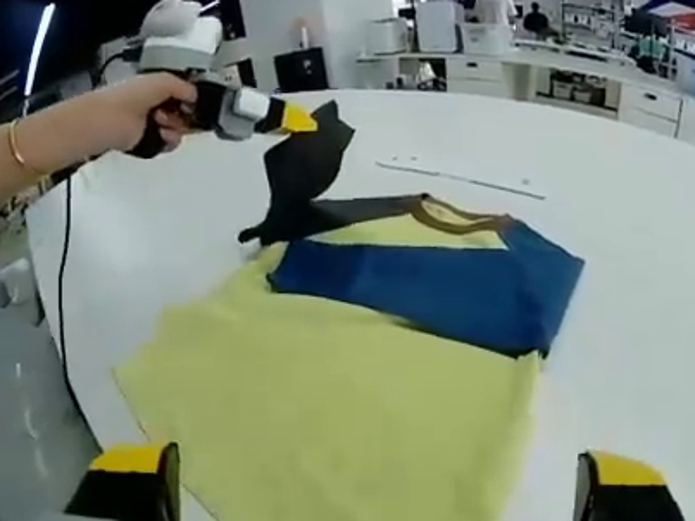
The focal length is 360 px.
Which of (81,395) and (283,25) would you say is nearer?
(81,395)

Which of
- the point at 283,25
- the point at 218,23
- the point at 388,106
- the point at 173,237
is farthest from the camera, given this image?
the point at 283,25

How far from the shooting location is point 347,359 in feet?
0.962

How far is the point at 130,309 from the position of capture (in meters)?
0.404

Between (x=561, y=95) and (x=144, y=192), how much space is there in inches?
191.36

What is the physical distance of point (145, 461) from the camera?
0.269ft

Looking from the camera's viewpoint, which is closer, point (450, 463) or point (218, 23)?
point (450, 463)

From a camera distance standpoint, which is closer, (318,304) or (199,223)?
(318,304)

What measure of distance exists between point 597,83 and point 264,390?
5.089 metres

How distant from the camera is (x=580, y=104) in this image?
3602 millimetres

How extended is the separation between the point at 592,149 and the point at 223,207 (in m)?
0.714

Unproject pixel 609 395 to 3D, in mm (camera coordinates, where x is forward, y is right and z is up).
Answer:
(214, 202, -103)

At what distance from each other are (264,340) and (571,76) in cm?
506.4

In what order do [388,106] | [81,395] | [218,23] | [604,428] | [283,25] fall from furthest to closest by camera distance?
[283,25] > [388,106] > [81,395] > [218,23] > [604,428]

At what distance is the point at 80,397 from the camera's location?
0.298 m

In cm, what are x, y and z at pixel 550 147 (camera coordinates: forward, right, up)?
(61.0, 39.3, 22.9)

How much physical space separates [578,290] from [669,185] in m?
0.410

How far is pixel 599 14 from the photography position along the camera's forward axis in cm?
391.9

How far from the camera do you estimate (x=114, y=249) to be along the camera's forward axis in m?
0.554

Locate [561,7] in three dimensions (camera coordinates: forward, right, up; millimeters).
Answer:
(4341, 3547, 4471)

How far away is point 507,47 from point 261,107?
100.61 inches

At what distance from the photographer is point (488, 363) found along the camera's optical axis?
26.5cm

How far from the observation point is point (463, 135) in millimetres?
698
